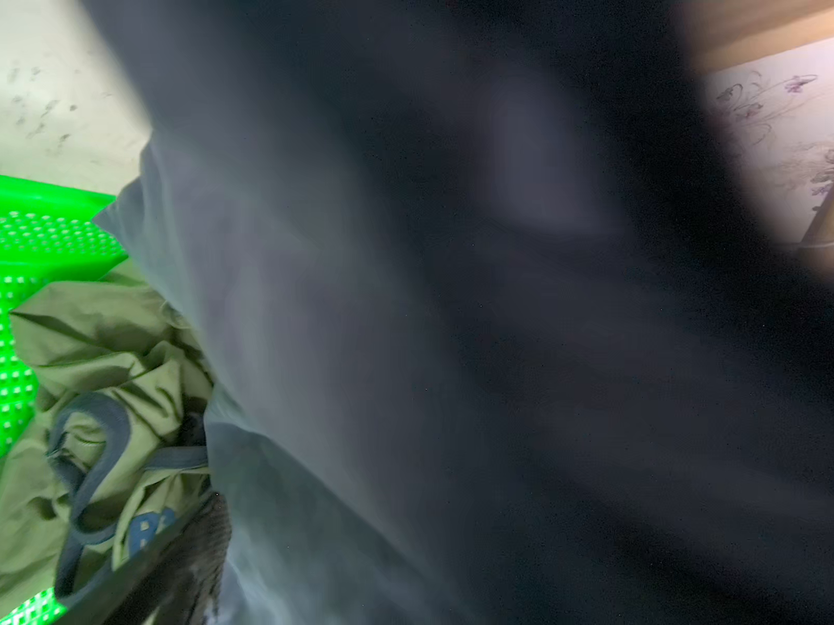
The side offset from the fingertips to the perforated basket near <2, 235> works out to 11.0 in left.
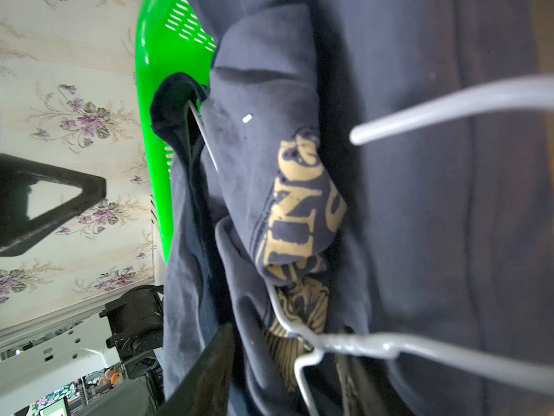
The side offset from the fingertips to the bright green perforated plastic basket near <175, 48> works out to 4.1 in left.
